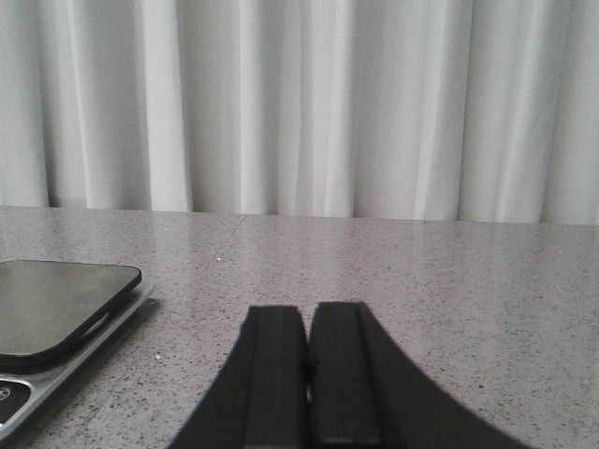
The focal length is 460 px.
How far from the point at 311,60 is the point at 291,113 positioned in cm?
8.5

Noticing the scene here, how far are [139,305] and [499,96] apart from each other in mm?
575

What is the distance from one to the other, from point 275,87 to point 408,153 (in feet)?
0.76

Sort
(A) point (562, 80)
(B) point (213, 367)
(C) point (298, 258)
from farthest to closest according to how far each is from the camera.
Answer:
(A) point (562, 80) → (C) point (298, 258) → (B) point (213, 367)

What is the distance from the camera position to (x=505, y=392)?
1.011 feet

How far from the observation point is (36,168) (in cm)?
76.0

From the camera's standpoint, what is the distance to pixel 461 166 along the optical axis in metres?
0.72

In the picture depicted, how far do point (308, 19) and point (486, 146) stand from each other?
1.083ft

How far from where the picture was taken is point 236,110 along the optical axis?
0.74m

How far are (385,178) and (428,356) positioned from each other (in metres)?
0.43

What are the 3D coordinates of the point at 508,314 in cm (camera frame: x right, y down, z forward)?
(19.1, 9.1, 41.8)

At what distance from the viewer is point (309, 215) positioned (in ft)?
2.50

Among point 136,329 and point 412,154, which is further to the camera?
point 412,154

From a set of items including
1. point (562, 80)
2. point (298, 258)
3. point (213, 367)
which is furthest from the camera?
point (562, 80)

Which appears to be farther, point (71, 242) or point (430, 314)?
point (71, 242)

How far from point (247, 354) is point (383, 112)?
66.7cm

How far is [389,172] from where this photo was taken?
0.73 m

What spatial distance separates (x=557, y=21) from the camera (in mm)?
626

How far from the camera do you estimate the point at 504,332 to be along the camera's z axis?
0.39m

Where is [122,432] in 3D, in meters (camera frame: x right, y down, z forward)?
(-0.100, 0.125, 0.266)

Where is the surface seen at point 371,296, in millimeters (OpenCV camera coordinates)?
(73, 81, 450)

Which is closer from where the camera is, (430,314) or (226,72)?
(430,314)

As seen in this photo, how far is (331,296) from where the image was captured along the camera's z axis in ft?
1.47
